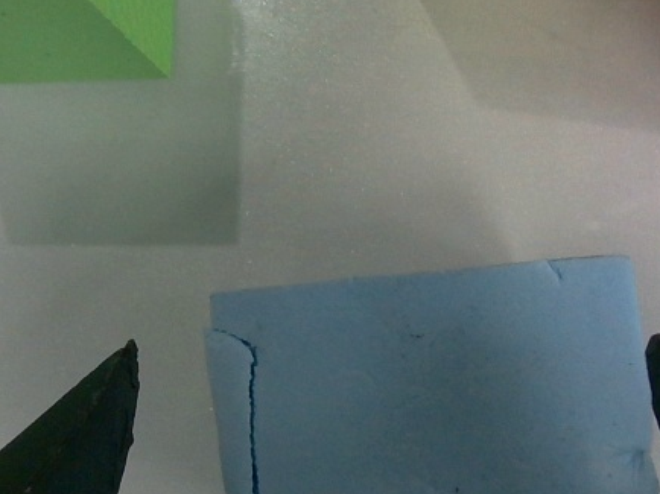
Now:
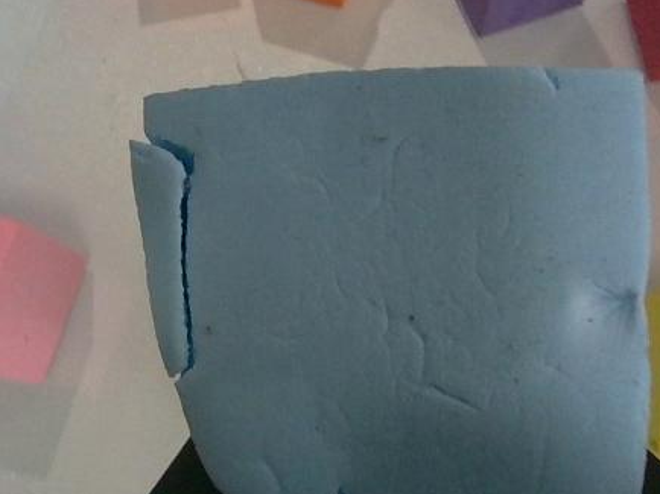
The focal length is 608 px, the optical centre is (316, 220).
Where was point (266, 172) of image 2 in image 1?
moved
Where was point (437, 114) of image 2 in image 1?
moved
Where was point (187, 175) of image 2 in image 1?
moved
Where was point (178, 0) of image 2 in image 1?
out of view
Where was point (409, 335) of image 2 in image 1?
moved
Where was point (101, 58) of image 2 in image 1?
out of view
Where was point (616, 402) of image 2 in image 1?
moved
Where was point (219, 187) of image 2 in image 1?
moved
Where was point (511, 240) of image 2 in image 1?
moved
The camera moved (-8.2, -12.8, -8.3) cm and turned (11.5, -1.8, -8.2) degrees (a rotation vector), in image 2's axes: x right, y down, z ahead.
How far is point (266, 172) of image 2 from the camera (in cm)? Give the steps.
Match in image 1: it moved, so can't triangulate
Depth by eye ~ 6.8 cm
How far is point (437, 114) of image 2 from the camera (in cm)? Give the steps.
Match in image 1: it moved, so can't triangulate
Depth by eye ~ 6.6 cm
